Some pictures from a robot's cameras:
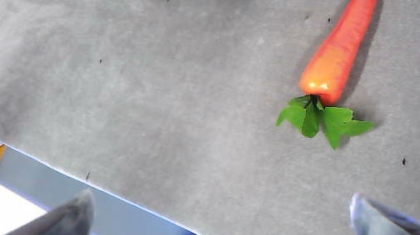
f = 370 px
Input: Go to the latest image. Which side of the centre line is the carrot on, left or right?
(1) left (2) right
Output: (2)
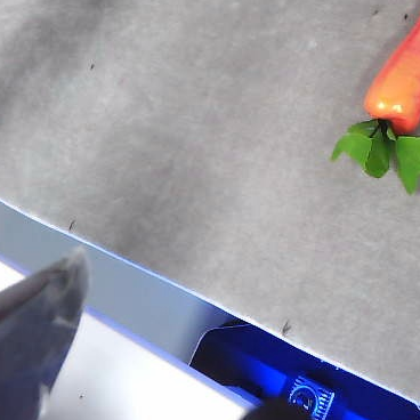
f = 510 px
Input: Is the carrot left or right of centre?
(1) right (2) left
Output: (1)
